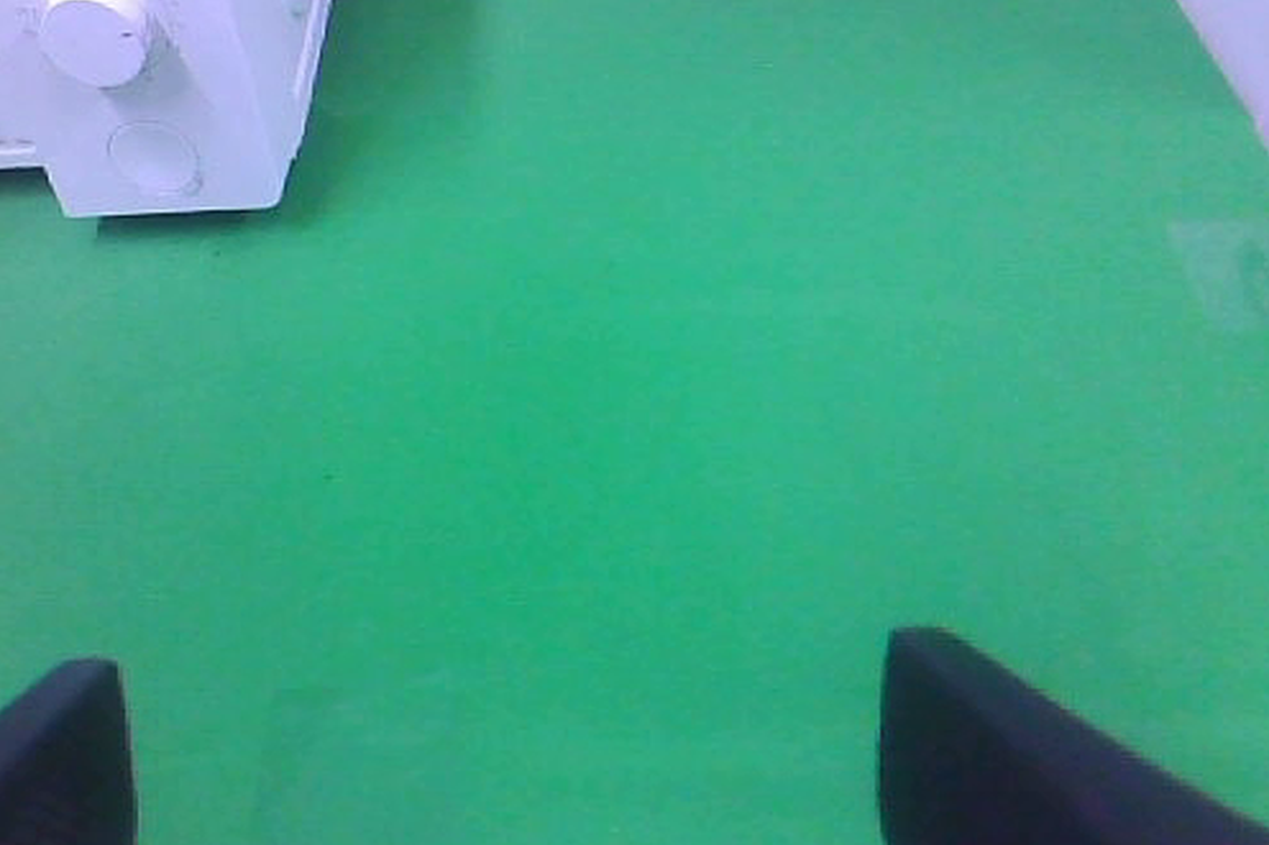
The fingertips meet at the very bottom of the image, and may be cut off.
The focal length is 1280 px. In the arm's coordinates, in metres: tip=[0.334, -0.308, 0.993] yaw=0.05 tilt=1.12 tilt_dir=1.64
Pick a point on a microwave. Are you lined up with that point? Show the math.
Microwave: pixel (180, 6)
Going straight down, the gripper lands: below the picture
Gap right in the picture: about -0.109 m
Gap up in the picture: about 0.358 m
Picture right, in the arm's axes = (cos(yaw), sin(yaw)) = (cos(0.05), sin(0.05)) = (0.999, 0.050)
Picture up, in the arm's axes = (-sin(yaw), cos(yaw)) = (-0.050, 0.999)
Move = gap right * picture right + gap up * picture up = -0.109 * (0.999, 0.050) + 0.358 * (-0.050, 0.999) = (-0.127, 0.352) m
New position = tip + move = (0.334, -0.308) + (-0.127, 0.352) = (0.207, 0.044) m
Length of the move = sqrt((-0.127)^2 + 0.352^2) = 0.374 m
Lined up (within 0.02 m)? 0.374 >= 0.02, so no
